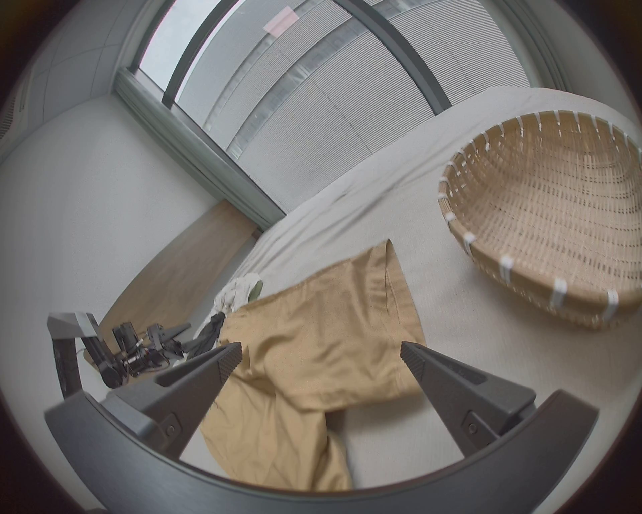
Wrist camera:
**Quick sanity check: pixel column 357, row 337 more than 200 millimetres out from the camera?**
No.

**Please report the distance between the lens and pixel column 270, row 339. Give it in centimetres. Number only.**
22.2

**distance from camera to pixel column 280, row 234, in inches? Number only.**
36.7

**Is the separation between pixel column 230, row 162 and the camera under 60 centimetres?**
No.

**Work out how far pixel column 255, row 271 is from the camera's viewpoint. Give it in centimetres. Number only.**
75.2

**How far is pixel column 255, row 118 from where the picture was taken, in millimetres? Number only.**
977

